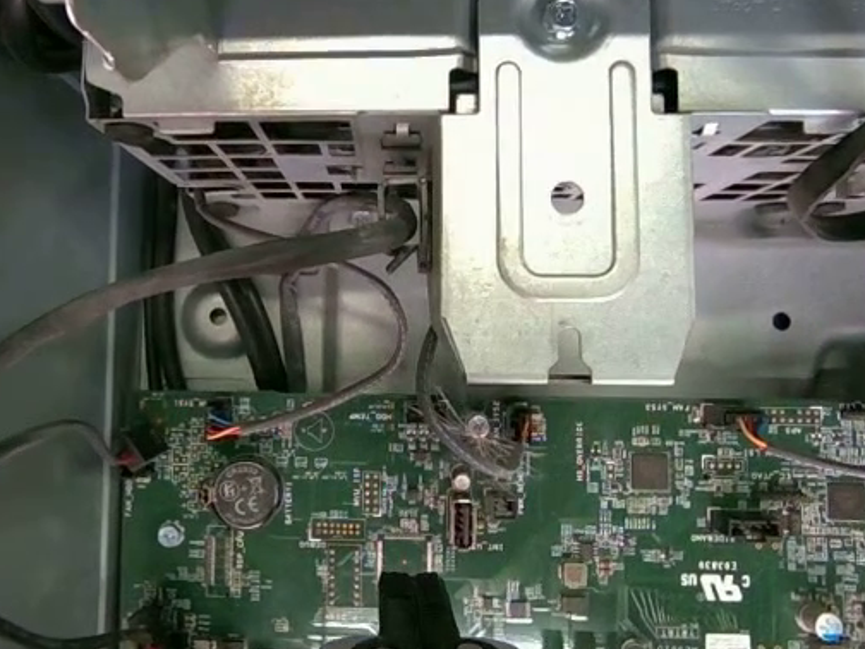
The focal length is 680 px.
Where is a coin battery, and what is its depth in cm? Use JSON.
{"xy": [248, 486], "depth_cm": 20.4}
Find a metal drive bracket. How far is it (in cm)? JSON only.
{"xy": [562, 170], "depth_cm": 13.0}
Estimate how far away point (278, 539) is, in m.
0.208
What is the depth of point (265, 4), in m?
0.135
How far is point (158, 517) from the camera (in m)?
0.211
